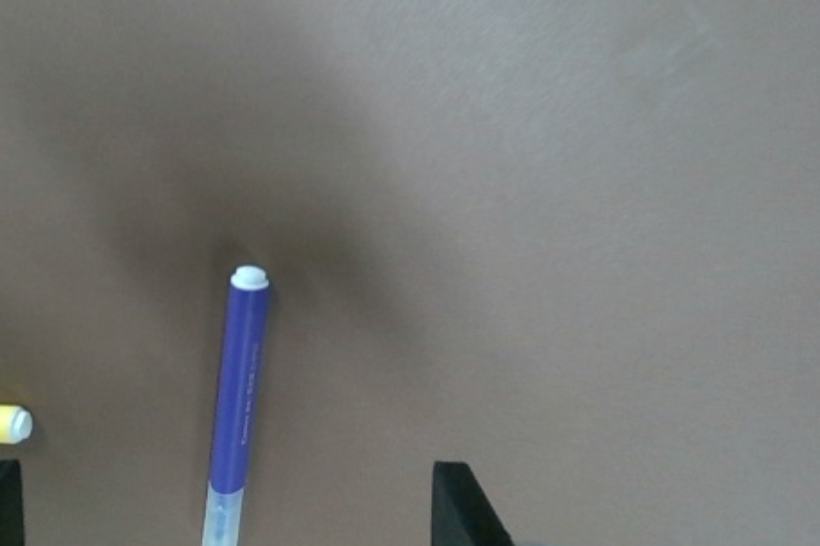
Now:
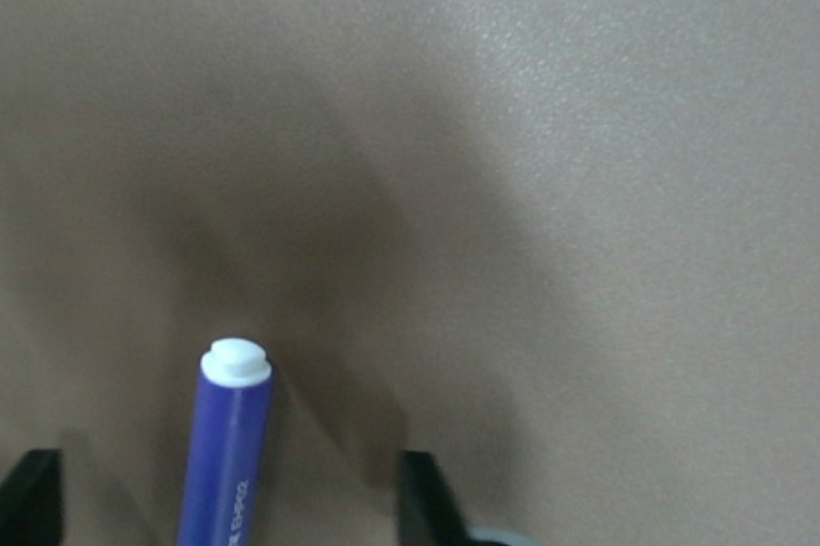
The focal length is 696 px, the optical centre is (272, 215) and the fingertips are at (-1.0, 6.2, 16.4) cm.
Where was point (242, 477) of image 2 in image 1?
[255, 341]
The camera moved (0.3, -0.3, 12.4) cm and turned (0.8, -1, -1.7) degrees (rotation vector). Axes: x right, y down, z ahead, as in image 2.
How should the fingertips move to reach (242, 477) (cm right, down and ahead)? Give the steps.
Match in image 1: (255, 341)
Lens distortion: small
With the camera's turn undone = (255, 341) rotated by (-0.8, 1, 1.7) degrees = (263, 351)
Parallax in y = 351 - 477 = -126 px
Pixels from centre = 351 - 215 = 136 px
Depth = (focal length * move down - pixels from centre * move ahead) / parallax = (696 * (-0.3) - 136 * 12.4) / (-126) = (-208.8 - 1686.4) / (-126) = -1895.2 / (-126) = 15.0 cm
Right of the camera = (x - centre x) * depth / focal length = (242 - 272) * 15.0 / 696 = -0.6 cm
Down from the camera = (y - centre y) * depth / focal length = (477 - 215) * 15.0 / 696 = 5.6 cm
Offset = (right, down, depth) - fingertips = (-0.6, 5.6, 15.0) - (-1.0, 6.2, 16.4) = (0.4, -0.6, -1.4) cm
Would the fingertips close on that exact spot? yes
